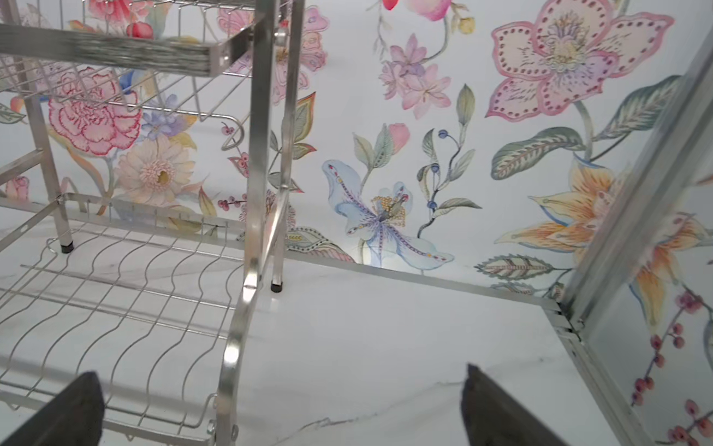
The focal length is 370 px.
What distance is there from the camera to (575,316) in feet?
2.007

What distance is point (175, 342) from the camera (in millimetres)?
399

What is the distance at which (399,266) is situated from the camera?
618 millimetres

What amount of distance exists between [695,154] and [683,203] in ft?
0.177

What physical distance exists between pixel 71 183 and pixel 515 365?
69.6 centimetres

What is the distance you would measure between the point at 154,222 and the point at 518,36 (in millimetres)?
580

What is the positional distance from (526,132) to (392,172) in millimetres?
171

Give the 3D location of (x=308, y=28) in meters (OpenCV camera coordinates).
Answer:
(-0.063, -0.235, 0.447)

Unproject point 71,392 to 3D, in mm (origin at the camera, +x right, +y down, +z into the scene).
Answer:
(-64, 36, 75)

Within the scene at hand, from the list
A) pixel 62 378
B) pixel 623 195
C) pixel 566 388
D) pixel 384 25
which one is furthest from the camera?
pixel 623 195

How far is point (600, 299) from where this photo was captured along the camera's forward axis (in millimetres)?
595

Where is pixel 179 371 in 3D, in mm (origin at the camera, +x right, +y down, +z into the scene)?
(-189, 148, 376)

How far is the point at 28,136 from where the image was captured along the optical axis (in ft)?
1.637

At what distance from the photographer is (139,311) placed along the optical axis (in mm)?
417

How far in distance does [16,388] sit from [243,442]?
230 mm

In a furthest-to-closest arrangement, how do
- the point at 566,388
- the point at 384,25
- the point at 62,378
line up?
the point at 566,388
the point at 384,25
the point at 62,378

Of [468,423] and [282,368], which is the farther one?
[282,368]

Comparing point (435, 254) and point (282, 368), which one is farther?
point (435, 254)

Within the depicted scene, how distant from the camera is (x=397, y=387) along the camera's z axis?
430mm

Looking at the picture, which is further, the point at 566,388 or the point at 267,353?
the point at 566,388

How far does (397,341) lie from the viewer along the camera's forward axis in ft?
1.577

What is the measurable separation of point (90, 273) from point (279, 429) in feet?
1.039

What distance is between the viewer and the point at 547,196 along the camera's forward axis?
0.563 m
